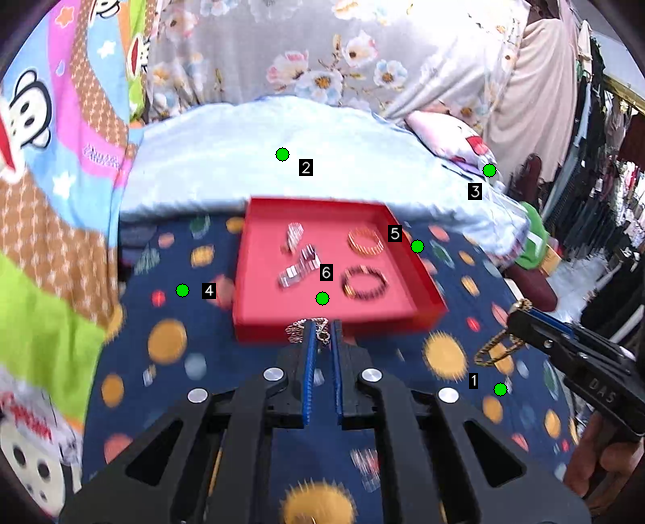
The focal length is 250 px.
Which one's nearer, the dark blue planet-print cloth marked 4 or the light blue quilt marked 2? dark blue planet-print cloth
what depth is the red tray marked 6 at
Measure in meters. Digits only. 0.319
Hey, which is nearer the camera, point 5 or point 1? point 1
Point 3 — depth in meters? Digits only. 0.623
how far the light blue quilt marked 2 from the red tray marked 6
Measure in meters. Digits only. 0.414
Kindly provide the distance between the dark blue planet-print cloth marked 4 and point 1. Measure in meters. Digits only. 0.450
